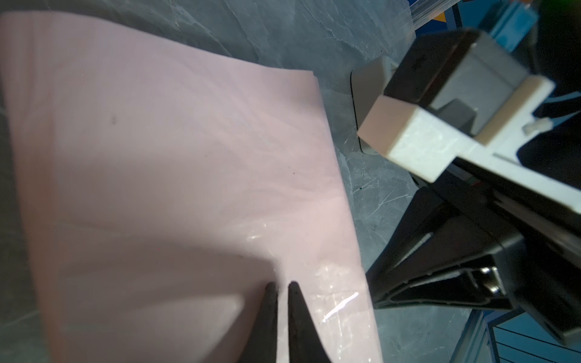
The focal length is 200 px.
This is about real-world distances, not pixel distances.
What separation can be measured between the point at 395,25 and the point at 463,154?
19.17 inches

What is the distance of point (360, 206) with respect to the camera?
272mm

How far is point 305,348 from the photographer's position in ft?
0.195

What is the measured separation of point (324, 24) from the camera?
0.920 ft

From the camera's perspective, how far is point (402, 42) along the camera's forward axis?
439 millimetres

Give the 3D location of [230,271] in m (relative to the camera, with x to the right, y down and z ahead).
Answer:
(-0.023, 0.037, 0.086)

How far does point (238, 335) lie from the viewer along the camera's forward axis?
8.5cm

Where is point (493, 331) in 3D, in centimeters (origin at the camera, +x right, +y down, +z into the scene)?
(52.3, 35.5, 50.6)

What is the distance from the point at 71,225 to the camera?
6.1cm

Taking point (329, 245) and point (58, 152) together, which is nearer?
point (58, 152)

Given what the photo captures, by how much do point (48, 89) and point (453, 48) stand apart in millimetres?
130

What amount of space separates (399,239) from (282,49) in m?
0.211

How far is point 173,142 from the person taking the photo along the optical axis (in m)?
0.080

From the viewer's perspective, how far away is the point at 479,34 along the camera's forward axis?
0.063 m

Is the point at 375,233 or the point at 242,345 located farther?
the point at 375,233

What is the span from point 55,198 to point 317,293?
0.114 metres

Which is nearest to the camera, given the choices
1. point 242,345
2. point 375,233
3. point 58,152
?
point 58,152

